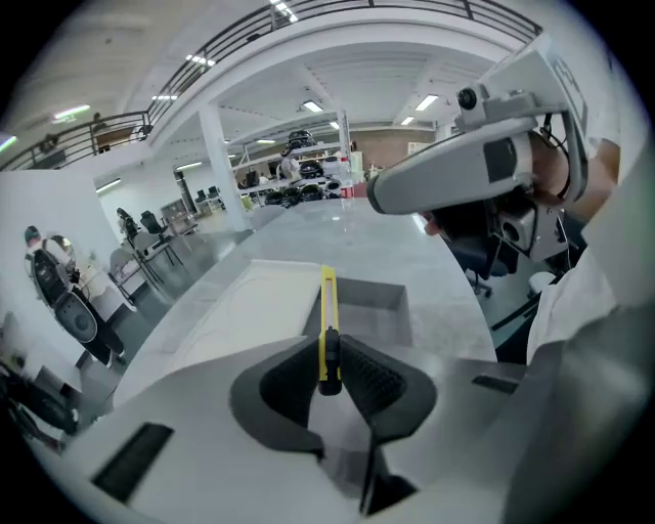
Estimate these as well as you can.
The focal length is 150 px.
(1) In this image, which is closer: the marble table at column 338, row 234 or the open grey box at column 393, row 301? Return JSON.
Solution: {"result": "open grey box"}
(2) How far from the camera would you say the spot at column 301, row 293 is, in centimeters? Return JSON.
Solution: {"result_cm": 20.5}
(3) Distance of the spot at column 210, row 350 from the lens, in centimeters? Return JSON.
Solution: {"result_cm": 13.7}
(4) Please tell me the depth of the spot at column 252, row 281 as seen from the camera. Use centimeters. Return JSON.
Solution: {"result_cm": 23.0}
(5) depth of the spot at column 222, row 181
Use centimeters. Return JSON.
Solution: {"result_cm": 217.5}
